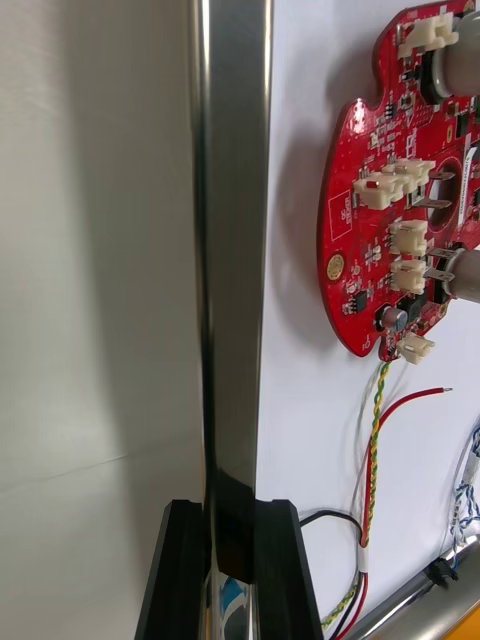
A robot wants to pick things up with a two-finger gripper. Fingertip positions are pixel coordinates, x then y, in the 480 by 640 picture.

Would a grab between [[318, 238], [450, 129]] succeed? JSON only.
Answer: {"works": true}

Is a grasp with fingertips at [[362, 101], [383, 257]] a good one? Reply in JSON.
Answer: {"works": true}

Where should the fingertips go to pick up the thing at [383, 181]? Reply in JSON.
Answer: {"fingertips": [[385, 133], [391, 222]]}

